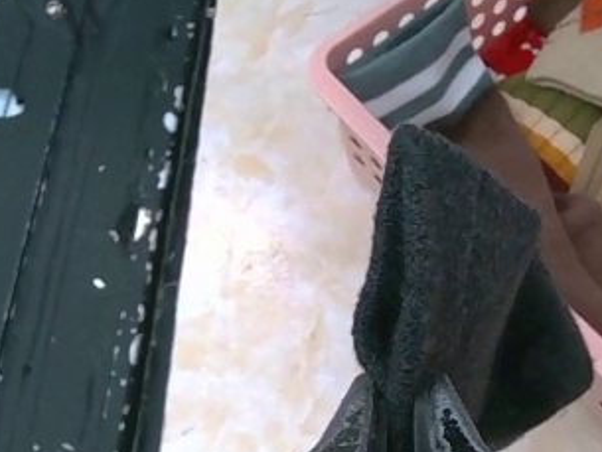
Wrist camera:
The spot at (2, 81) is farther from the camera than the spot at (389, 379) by 0.35 meters.
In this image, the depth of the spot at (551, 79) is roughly 0.39 meters.
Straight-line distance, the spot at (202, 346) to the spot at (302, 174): 0.10 meters.
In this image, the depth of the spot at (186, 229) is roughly 0.43 meters.
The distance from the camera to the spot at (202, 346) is 0.40 meters.
